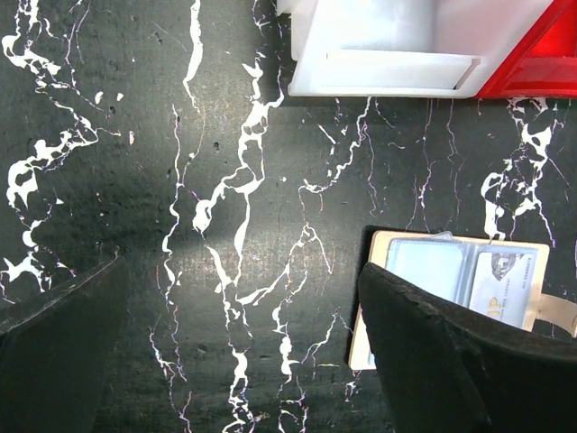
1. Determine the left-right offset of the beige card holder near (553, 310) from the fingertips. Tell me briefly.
24.6cm right, more or less.
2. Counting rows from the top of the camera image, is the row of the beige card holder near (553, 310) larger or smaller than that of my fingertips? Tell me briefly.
The row number is larger for the beige card holder near (553, 310).
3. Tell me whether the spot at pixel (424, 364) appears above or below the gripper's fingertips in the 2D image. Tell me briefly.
The spot at pixel (424, 364) appears below the gripper's fingertips in the 2D image.
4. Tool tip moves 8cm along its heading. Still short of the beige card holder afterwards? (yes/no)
No
